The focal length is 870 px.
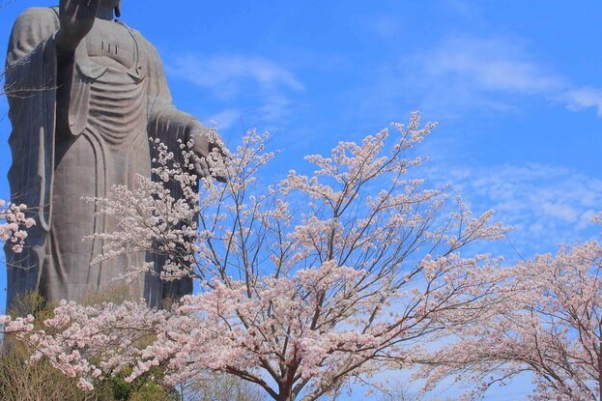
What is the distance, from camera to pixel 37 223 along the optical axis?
1797 centimetres

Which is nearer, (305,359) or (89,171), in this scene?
(305,359)

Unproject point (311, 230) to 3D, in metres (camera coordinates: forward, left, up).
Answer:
(13.84, -0.15, -0.47)

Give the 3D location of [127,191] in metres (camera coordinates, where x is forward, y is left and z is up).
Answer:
(15.41, 3.11, 0.16)

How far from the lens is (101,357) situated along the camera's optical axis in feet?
48.4

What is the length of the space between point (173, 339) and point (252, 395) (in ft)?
24.2

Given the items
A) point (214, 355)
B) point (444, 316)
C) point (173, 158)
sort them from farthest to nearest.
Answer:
point (173, 158)
point (444, 316)
point (214, 355)

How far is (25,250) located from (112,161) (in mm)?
2869

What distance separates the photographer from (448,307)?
45.5 feet

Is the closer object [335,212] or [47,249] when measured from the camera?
[335,212]

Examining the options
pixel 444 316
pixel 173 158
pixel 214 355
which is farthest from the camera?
pixel 173 158

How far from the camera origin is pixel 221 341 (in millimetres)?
12263

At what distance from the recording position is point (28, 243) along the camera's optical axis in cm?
1815

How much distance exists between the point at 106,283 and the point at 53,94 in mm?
4282

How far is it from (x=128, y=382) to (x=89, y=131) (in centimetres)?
683

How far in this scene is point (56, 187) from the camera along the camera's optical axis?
62.1 feet

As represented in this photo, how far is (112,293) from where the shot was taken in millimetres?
17111

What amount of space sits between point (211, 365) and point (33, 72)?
9.09m

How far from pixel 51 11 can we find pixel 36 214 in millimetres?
5558

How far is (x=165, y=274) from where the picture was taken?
16.2 m

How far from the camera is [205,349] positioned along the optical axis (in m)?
12.3

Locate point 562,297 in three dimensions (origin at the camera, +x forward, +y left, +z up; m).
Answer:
(18.77, -5.46, -2.02)

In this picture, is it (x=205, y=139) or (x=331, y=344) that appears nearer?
(x=331, y=344)
